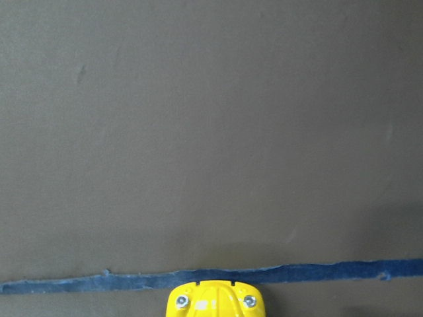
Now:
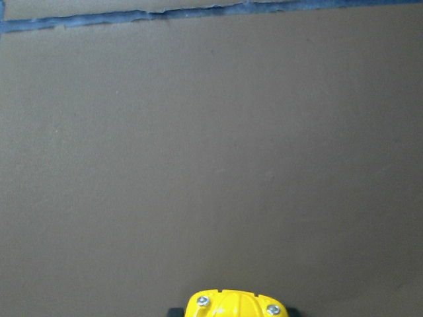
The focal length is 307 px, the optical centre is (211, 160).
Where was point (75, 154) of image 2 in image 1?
out of view
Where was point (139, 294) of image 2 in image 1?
out of view
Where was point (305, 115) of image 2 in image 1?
out of view
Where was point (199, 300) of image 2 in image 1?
moved
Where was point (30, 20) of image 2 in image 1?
out of view
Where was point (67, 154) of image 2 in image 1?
out of view
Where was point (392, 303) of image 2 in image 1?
out of view
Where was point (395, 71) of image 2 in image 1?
out of view
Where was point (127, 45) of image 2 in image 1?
out of view
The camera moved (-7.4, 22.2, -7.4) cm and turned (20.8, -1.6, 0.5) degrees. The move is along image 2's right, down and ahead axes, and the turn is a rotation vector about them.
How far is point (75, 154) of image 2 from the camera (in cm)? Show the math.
Match in image 1: out of view, so can't triangulate
Estimated depth ≈ 18.3 cm
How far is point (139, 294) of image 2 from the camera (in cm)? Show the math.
Match in image 1: out of view, so can't triangulate
Estimated depth ≈ 16.0 cm
